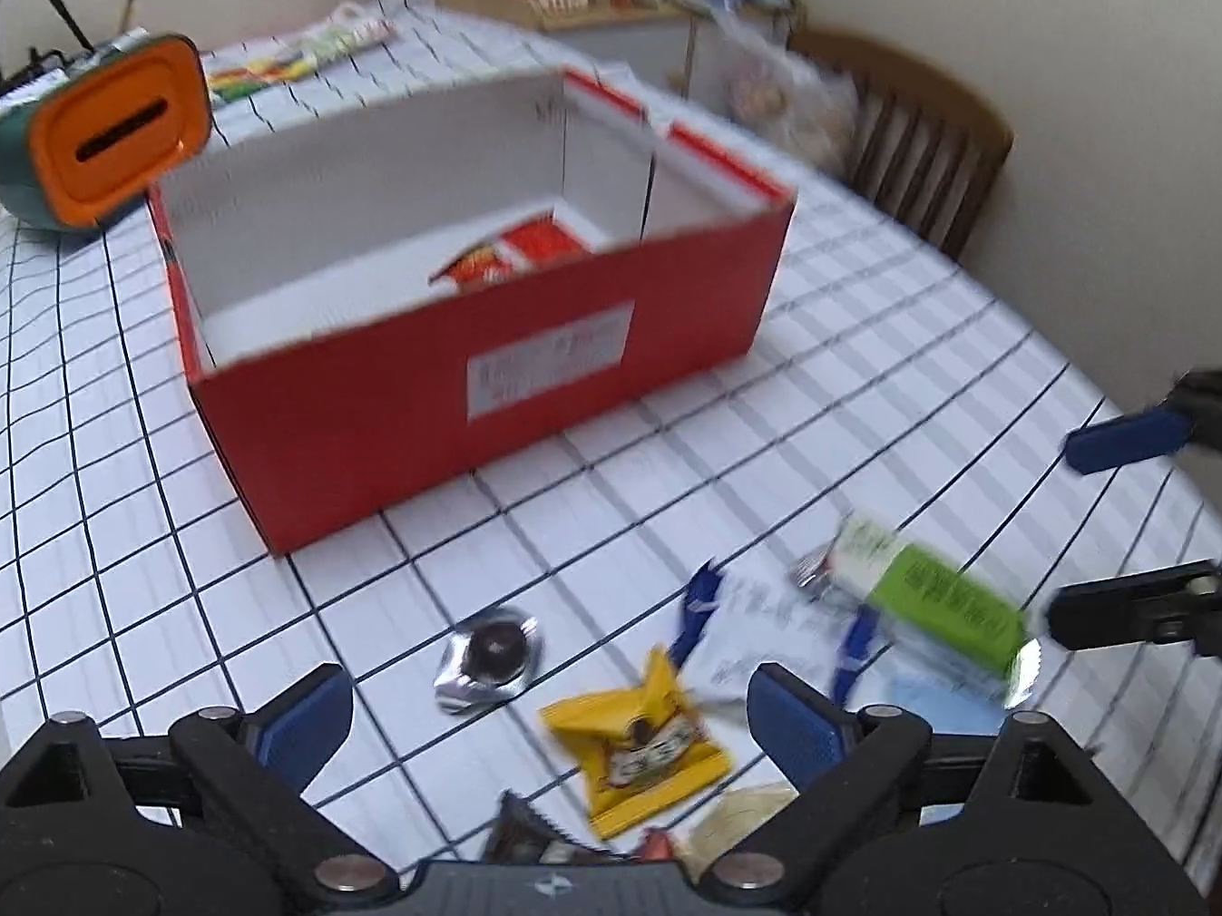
Looking at the desk at (60, 486) and the foil-wrapped sweet at (488, 663), the camera sits closer to the foil-wrapped sweet.
Width-wise, the foil-wrapped sweet at (488, 663) comes in at 38 mm.
The direct distance between the foil-wrapped sweet at (488, 663) and the yellow packet at (636, 754) works out to 70 mm.
